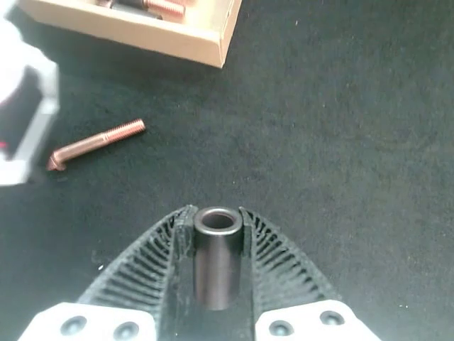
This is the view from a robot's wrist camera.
From the camera, how far is the sleeve @ (216, 249)? Reply in plain English.
Answer: 0.118 m from the camera.
Planning a pinch grasp on the sleeve @ (216, 249): how wide is it? Reply in plain English.
Answer: It measures about 0.018 m.
how long is the thing, the sleeve @ (216, 249)
Reply in plain English.
Answer: It measures roughly 0.043 m.
